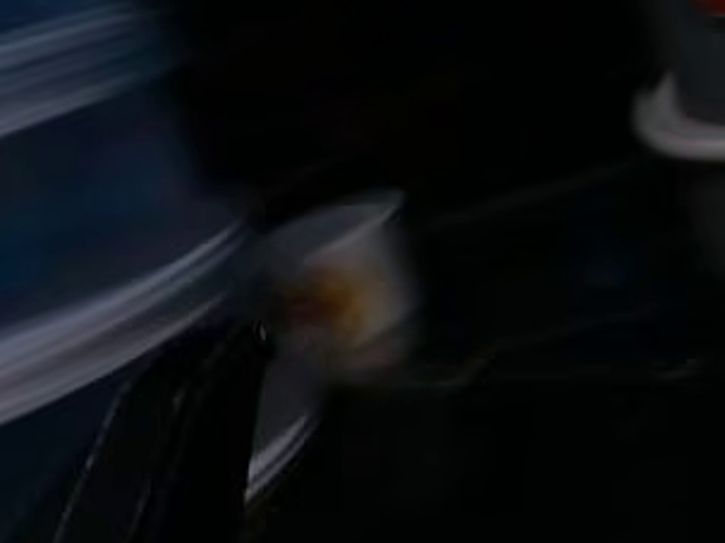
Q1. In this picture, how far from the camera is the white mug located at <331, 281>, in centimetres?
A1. around 51.5cm

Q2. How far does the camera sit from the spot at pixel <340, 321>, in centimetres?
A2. around 52.0cm

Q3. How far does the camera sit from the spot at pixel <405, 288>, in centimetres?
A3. around 53.7cm

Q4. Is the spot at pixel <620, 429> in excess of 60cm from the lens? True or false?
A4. false

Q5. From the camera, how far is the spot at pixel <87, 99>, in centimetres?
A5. around 38.9cm

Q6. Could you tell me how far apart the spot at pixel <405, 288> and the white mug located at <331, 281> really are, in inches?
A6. around 1.8in

